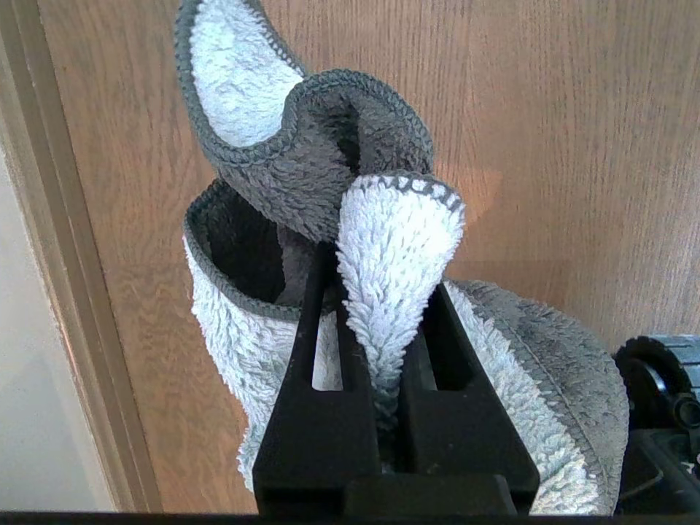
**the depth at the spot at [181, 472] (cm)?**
64.0

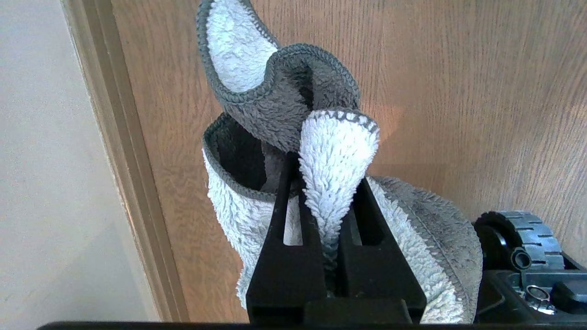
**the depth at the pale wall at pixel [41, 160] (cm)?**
32.5

